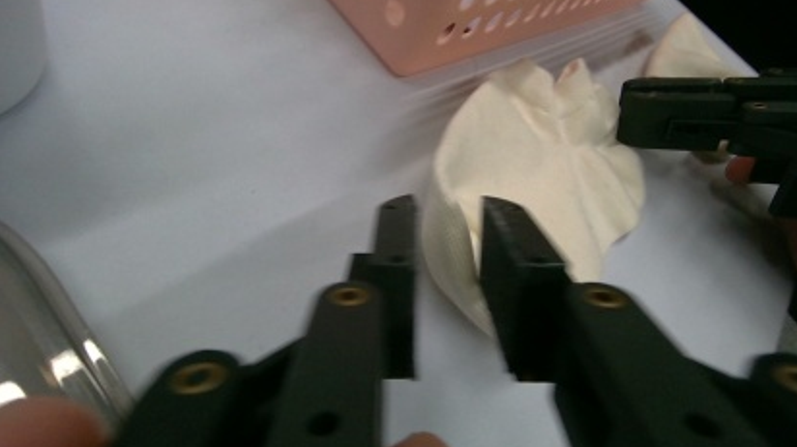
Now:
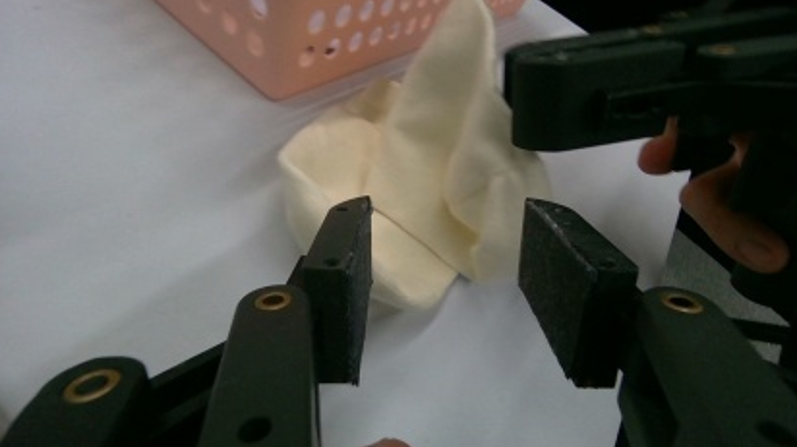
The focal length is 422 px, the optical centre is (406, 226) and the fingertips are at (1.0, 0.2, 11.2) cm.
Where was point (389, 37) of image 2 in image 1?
[525, 20]
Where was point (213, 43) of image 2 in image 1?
[343, 4]
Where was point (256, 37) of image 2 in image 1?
[398, 6]
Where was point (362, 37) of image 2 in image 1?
[502, 18]
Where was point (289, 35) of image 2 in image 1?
[438, 9]
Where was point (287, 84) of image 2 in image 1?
[416, 61]
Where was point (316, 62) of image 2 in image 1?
[451, 41]
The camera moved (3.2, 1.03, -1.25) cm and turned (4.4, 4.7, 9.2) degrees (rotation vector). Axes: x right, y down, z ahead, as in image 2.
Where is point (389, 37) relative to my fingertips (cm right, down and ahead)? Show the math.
Same point in image 1: (525, 20)
Lens distortion: small
With the camera's turn undone = (525, 20) rotated by (-4.4, -4.7, -9.2) degrees = (455, 49)
Shift in x = 455 − 389 = 66 px
Pixels from centre = 455 − 406 = 49 px
Depth = (focal length × move right − pixels from centre × move ahead) ÷ shift = (422 × 3.2 − 49 × (-1.25)) ÷ 66 = (1350.4 − (-61.25)) ÷ 66 = 1411.65 ÷ 66 = 21.4 cm
Right of the camera = (x − centre x) × depth ÷ focal length = (389 − 406) × 21.4 ÷ 422 = -0.9 cm
Down from the camera = (y − centre y) × depth ÷ focal length = (37 − 226) × 21.4 ÷ 422 = -9.6 cm
From the fingertips = (right, down, depth) − fingertips = (-0.9, -9.6, 21.4) − (1.0, 0.2, 11.2) = (-1.9, -9.8, 10.2) cm
Would closing now pinch that exact spot? no
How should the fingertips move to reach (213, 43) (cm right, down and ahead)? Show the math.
Same point in image 1: (343, 4)
Lens distortion: small
With the camera's turn undone = (343, 4) rotated by (-4.4, -4.7, -9.2) degrees = (278, 55)
Shift in x = 278 − 213 = 65 px
Pixels from centre = 278 − 406 = -128 px
Depth = (focal length × move right − pixels from centre × move ahead) ÷ shift = (422 × 3.2 − (-128) × (-1.25)) ÷ 65 = (1350.4 − 160) ÷ 65 = 1190.4 ÷ 65 = 18.3 cm
Right of the camera = (x − centre x) × depth ÷ focal length = (213 − 406) × 18.3 ÷ 422 = -8.4 cm
Down from the camera = (y − centre y) × depth ÷ focal length = (43 − 226) × 18.3 ÷ 422 = -7.9 cm
From the fingertips = (right, down, depth) − fingertips = (-8.4, -7.9, 18.3) − (1.0, 0.2, 11.2) = (-9.4, -8.1, 7.1) cm
Would closing now pinch that exact spot? no
